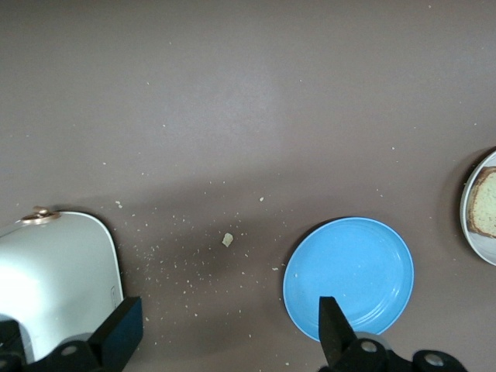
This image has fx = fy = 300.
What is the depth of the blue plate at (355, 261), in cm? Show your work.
True span ≈ 19.9 cm
Edges: (282, 284), (413, 270)
Apparent span = √((413 - 282)² + (284 - 270)²) = 132 px
Distance from the camera = focal length × true span / apparent span = 300 × 19.9 / 132 = 45.2 cm
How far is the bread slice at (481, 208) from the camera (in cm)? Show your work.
True span ≈ 9.7 cm
Edges: (481, 170), (481, 234)
Apparent span = 234 - 170 = 64 px
Distance from the camera = focal length × true span / apparent span = 300 × 9.7 / 64 = 45.5 cm
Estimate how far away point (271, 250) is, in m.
0.439
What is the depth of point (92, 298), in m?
0.326
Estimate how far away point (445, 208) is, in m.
0.461
